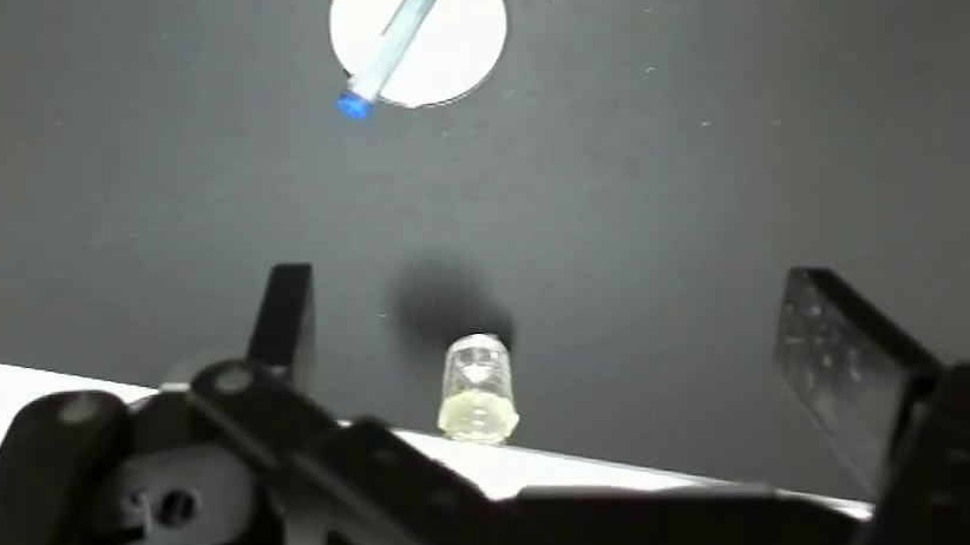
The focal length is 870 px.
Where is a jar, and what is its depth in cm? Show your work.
Pixel: (477, 389)
Opposite edges: (441, 389), (512, 389)
Size in the image = 512 - 441 = 71 px
Physical size: about 5.2 cm
Distance from the camera = focal length * physical size / size in the image = 870 * 5.2 / 71 = 63.7 cm
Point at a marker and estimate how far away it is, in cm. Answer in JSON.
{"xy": [398, 35], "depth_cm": 45.2}
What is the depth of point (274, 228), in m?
0.651
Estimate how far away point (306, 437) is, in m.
0.098
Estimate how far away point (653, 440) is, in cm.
74.6
